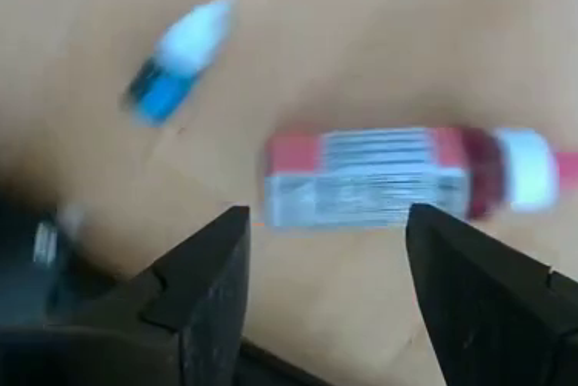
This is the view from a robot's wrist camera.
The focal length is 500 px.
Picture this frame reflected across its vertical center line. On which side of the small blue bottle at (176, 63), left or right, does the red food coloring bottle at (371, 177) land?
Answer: Left
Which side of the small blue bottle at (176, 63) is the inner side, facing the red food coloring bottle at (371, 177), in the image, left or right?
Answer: Right
